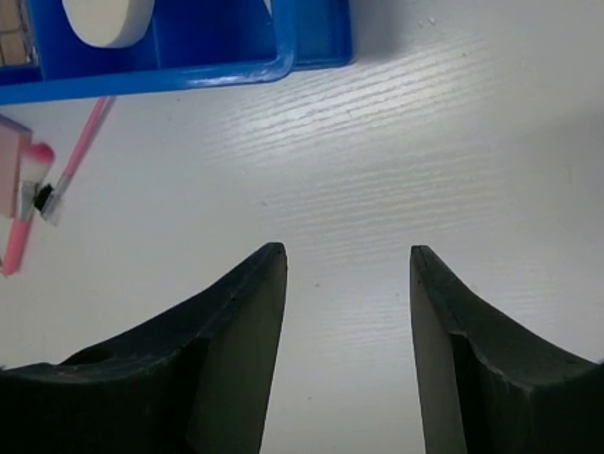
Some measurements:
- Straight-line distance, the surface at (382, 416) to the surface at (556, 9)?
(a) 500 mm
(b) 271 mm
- (b)
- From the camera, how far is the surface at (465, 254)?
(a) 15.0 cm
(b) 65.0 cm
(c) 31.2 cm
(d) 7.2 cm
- (c)
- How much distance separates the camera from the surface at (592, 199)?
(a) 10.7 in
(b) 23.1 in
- (a)
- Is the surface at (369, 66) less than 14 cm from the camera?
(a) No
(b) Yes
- (a)
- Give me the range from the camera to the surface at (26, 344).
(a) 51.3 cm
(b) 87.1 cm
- (a)
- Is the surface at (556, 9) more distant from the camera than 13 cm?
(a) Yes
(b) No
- (a)
